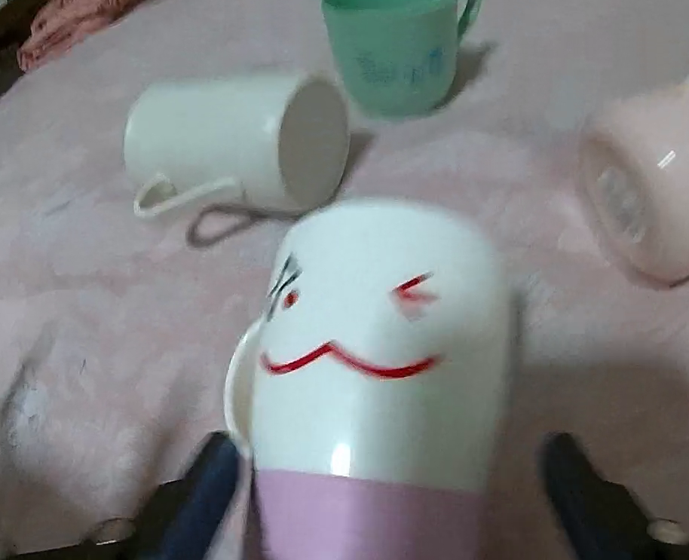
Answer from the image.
Prompt: Camera-to-point at (130, 38) range?
[A] 473.7 cm
[B] 127.8 cm
[C] 66.4 cm
[D] 246.0 cm
Response: C

Prompt: From this vantage point, how far off is the point at (142, 451)?
[A] 17.5 cm
[B] 4.2 cm
[C] 8.5 cm
Response: A

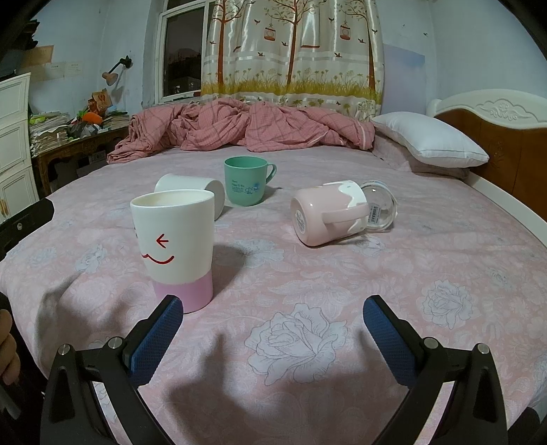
Prompt: Camera-to-point at (336, 243) range?
[A] 13.6 cm
[B] 29.2 cm
Response: B

Prompt: From this vantage point, how far off is the point at (246, 165)?
[A] 14.1 cm
[B] 25.8 cm
[C] 47.2 cm
[D] 86.5 cm
Response: C

